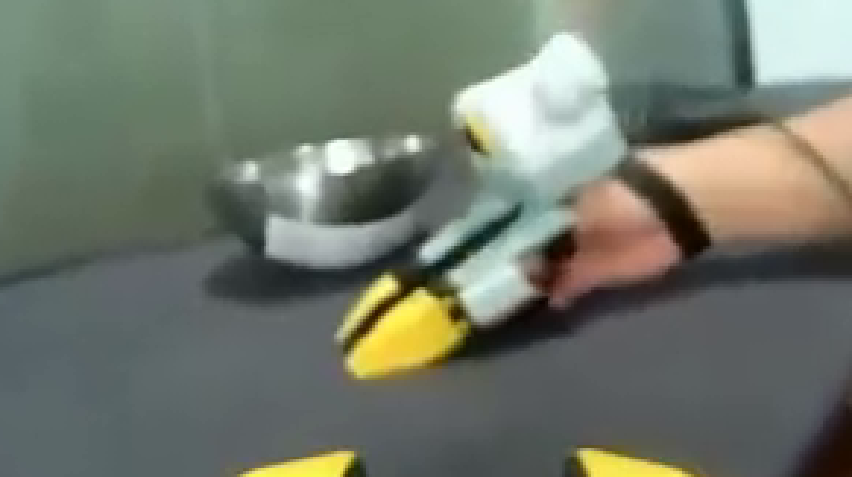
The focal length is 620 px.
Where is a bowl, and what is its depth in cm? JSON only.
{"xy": [335, 203], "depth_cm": 42.2}
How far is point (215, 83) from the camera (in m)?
0.767
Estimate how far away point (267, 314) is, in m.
0.409
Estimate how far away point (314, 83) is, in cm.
85.8
